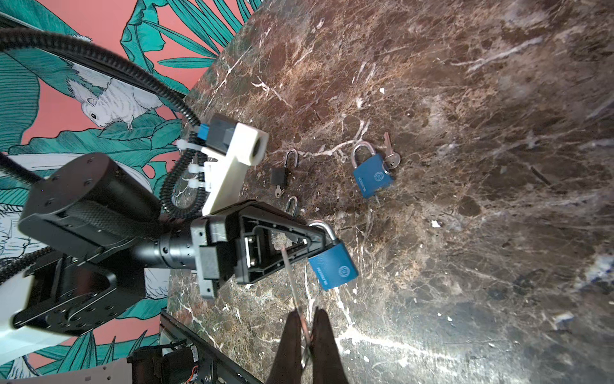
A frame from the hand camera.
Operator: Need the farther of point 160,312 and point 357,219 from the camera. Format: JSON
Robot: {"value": "point 160,312"}
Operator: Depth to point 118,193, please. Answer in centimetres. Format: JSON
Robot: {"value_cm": 16.9}
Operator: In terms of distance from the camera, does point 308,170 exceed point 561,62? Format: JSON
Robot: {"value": true}
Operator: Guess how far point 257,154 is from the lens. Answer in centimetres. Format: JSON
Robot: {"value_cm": 20.5}
